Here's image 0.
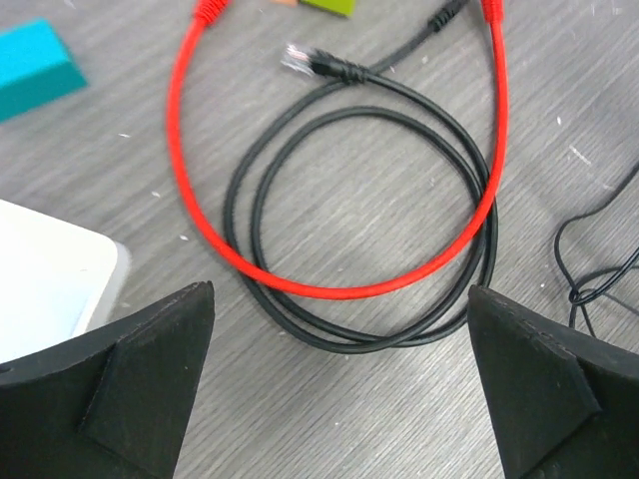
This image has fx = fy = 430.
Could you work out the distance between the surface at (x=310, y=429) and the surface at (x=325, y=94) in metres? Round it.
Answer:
0.18
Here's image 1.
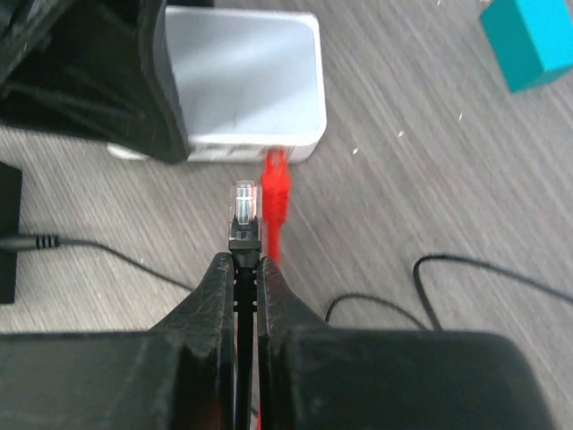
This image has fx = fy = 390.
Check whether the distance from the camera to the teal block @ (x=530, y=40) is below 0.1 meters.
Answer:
No
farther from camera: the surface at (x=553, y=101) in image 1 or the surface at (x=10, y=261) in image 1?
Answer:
surface at (x=553, y=101) in image 1
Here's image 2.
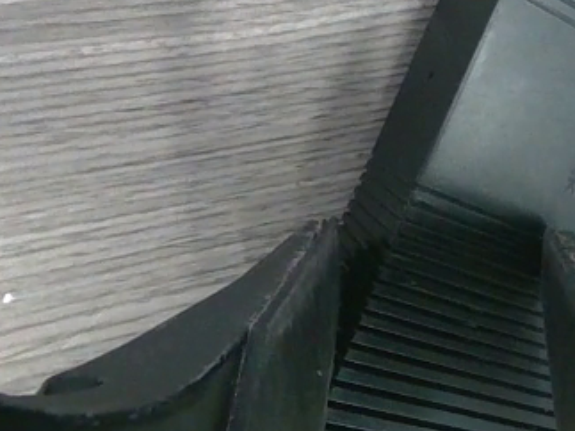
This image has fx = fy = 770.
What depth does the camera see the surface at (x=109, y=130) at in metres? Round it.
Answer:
0.15
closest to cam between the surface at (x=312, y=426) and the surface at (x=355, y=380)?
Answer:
surface at (x=312, y=426)
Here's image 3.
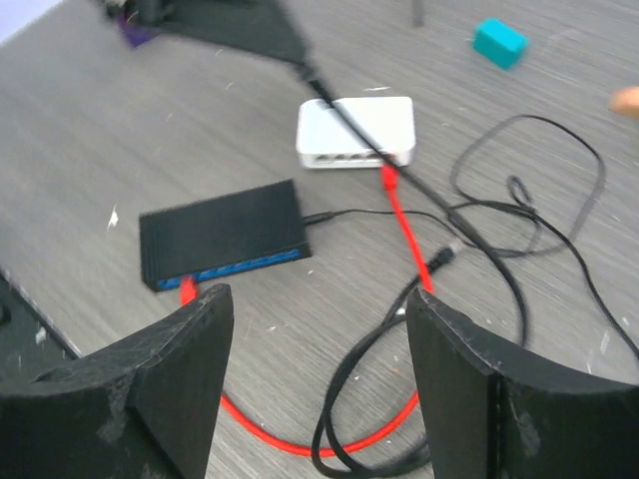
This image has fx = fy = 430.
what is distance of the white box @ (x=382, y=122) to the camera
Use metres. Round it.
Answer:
0.40
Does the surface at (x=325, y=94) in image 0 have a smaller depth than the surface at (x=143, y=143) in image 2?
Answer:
No
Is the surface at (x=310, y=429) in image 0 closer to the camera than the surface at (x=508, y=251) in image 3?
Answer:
Yes
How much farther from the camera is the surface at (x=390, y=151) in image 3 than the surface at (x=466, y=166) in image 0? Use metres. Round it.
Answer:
0.14
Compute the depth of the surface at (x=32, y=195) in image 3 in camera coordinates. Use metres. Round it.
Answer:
0.43
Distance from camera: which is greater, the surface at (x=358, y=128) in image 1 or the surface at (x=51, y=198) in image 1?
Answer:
surface at (x=358, y=128) in image 1
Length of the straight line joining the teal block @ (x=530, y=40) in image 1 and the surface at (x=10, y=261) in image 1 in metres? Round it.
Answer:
0.28
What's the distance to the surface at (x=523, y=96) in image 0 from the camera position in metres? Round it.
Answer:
0.26
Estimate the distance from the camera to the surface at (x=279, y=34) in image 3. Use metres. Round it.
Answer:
0.22
